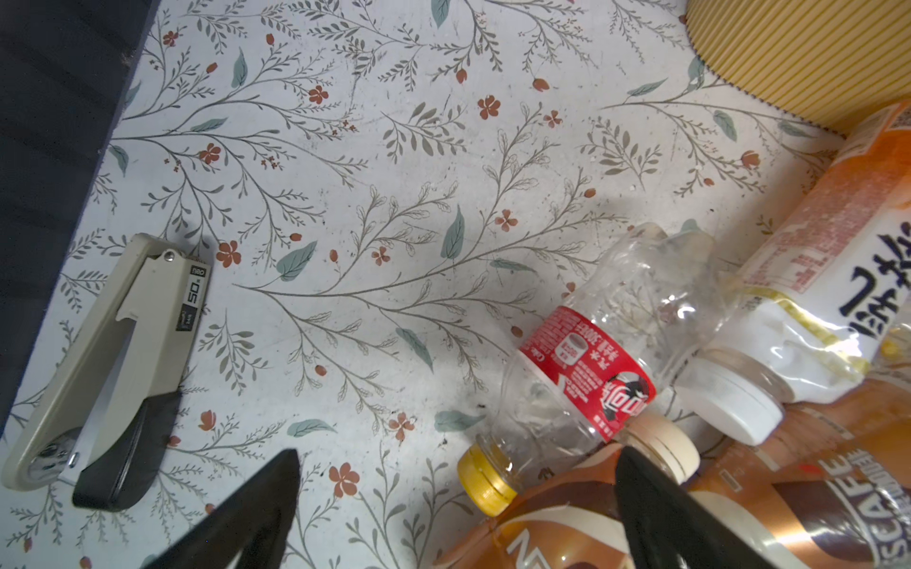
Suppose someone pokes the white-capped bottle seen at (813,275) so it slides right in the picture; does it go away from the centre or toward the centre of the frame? away from the centre
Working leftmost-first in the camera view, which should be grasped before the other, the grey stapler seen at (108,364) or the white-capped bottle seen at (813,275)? the grey stapler
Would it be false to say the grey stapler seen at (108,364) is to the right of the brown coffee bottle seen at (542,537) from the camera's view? yes
